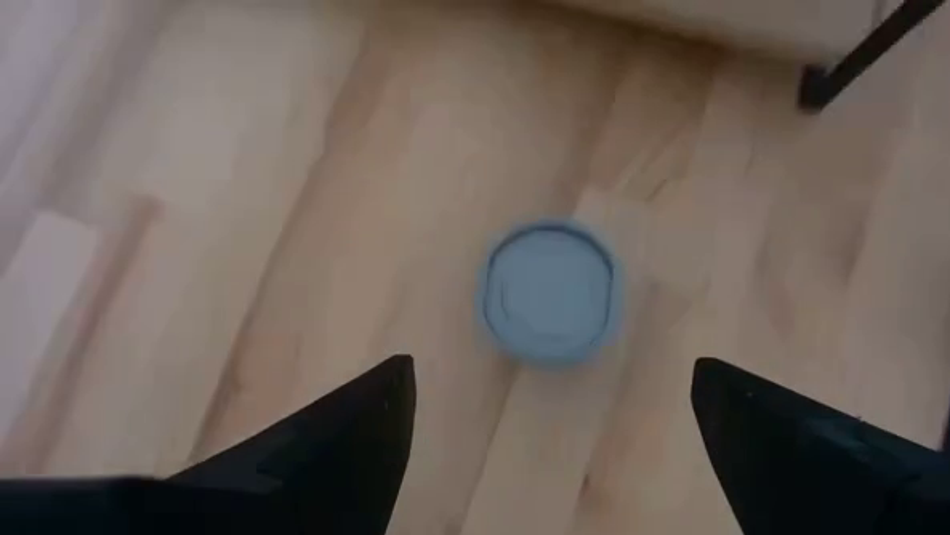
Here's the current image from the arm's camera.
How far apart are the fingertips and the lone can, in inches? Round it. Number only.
5
